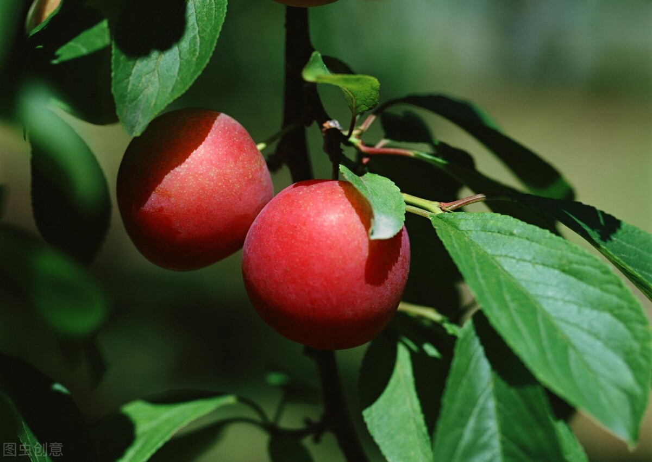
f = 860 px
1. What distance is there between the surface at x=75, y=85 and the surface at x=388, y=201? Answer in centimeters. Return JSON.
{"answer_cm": 10.4}
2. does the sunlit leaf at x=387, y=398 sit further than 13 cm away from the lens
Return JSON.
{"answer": true}
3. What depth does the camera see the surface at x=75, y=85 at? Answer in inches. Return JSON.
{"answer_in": 9.9}
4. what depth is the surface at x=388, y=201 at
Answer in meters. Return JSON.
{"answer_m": 0.206}
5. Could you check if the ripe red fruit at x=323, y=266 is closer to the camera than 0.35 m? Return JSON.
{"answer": true}
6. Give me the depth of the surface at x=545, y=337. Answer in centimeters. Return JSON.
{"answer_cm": 18.9}
